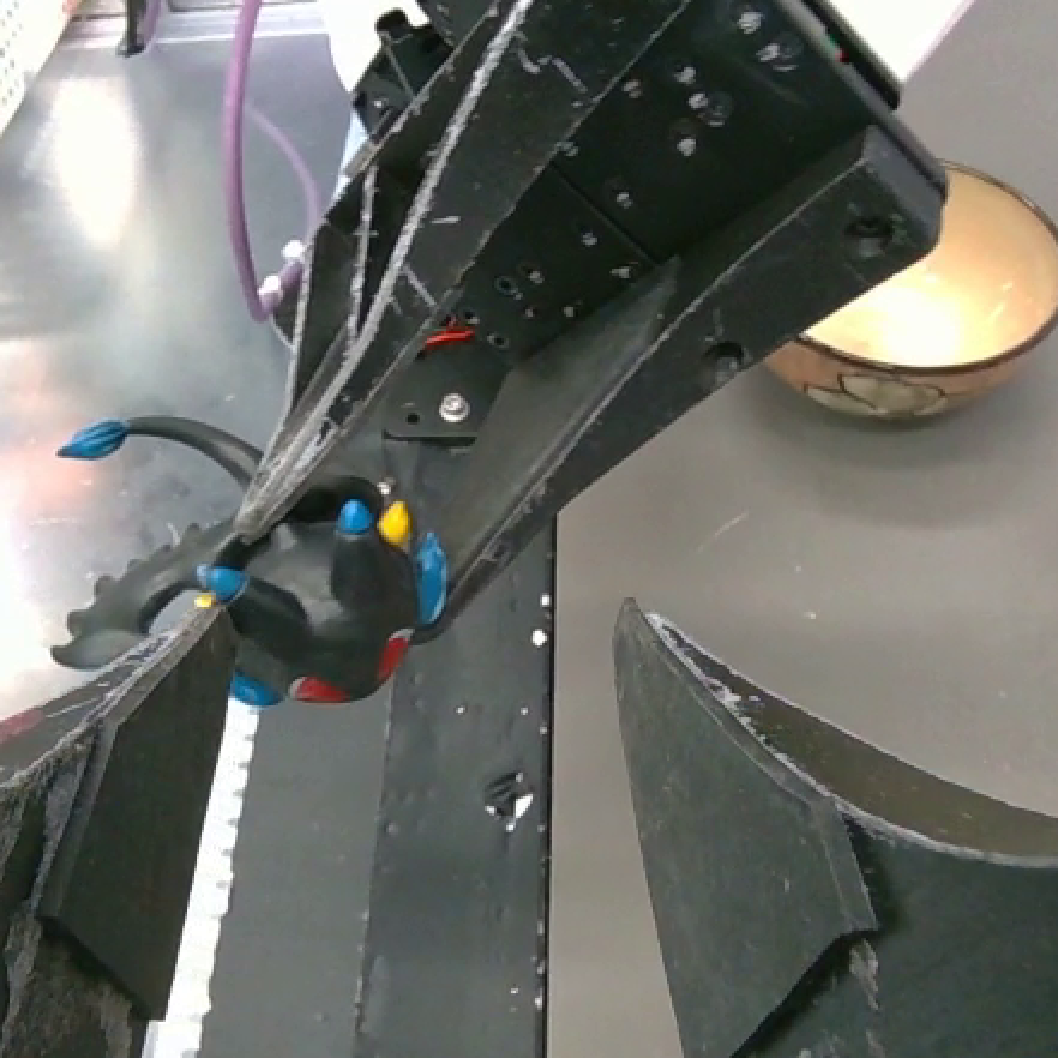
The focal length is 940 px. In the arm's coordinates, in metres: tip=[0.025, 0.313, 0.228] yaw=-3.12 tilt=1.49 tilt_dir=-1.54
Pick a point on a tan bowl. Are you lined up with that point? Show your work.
Tan bowl: at (951, 327)
Spot straight below the gripper: (492, 918)
Gap right in the image ≈ 0.210 m
Gap up in the image ≈ 0.228 m
Image right, in the arm's axes = (cos(yaw), sin(yaw)) = (cos(-3.12), sin(-3.12)) = (-1.000, -0.022)
Image up, in the arm's axes = (-sin(yaw), cos(yaw)) = (0.022, -1.000)
Move = gap right · image right + gap up · image up = 0.210 · (-1.000, -0.022) + 0.228 · (0.022, -1.000) = (-0.205, -0.233) m
Target = tip + move = (0.025, 0.313) + (-0.205, -0.233) = (-0.180, 0.080) m
Distance to move = √((-0.205)² + (-0.233)²) = 0.310 m
Lined up (within 0.02 m)? 0.310 ≥ 0.02, so no
